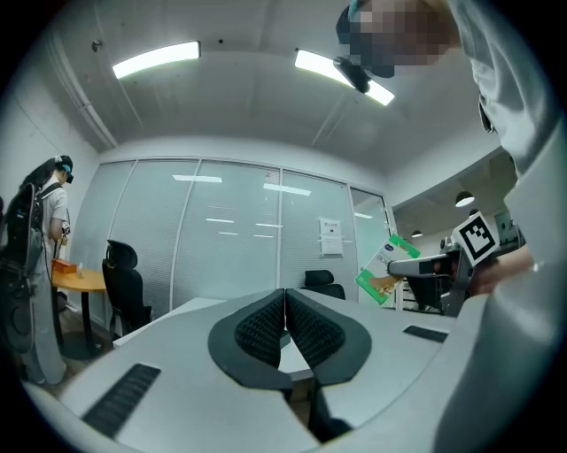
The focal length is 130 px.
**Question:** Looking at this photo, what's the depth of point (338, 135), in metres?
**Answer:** About 2.510 m.

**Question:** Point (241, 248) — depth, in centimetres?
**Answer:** About 144.4 cm.

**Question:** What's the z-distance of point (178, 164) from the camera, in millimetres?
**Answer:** About 1513 mm.

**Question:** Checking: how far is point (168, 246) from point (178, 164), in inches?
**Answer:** About 46.0 in.

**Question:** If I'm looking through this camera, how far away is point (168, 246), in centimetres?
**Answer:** About 123.0 cm.

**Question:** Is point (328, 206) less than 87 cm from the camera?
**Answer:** No.

